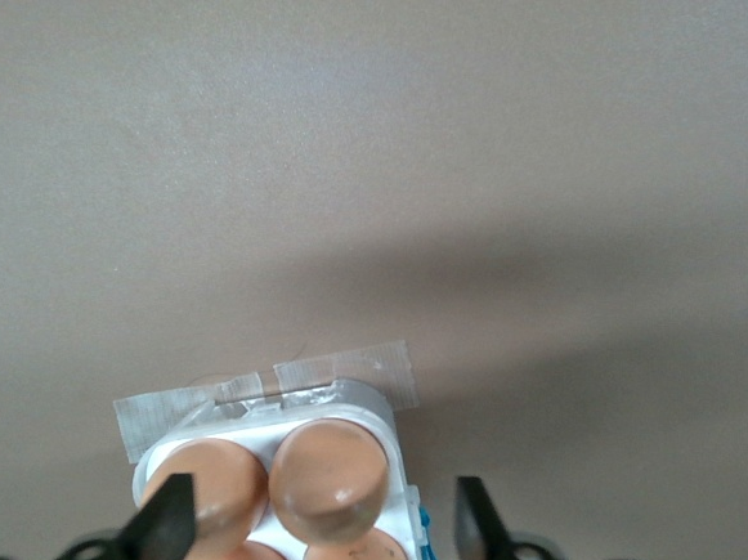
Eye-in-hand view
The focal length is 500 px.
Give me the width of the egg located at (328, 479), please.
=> 0.04 m
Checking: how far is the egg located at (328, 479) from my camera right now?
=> 0.17 m
